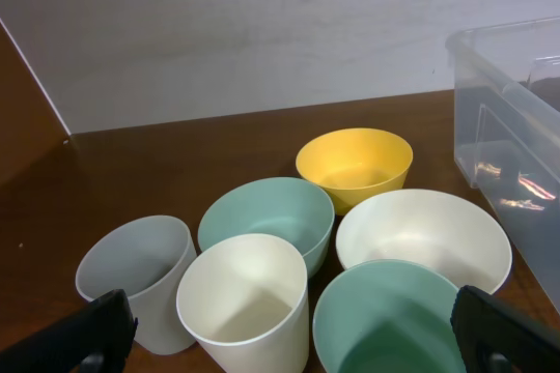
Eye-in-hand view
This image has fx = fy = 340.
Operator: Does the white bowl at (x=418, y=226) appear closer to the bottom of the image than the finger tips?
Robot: no
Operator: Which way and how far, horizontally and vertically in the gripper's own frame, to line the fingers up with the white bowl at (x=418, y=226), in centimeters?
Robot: right by 10.7 centimeters / down by 8.8 centimeters
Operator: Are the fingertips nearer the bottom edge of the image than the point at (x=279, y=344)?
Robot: no
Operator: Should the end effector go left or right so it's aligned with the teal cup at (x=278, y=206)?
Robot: left
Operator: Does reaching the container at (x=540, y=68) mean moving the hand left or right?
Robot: right
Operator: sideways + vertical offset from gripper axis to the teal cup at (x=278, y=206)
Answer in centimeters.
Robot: left by 1.9 centimeters / down by 9.8 centimeters
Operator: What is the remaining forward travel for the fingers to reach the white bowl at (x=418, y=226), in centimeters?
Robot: 17.9 centimeters
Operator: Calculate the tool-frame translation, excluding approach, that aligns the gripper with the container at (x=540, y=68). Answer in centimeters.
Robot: right by 25.6 centimeters / up by 3.0 centimeters
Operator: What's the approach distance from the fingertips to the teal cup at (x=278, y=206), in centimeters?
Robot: 23.1 centimeters
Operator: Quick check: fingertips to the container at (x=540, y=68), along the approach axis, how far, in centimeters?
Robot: 29.9 centimeters
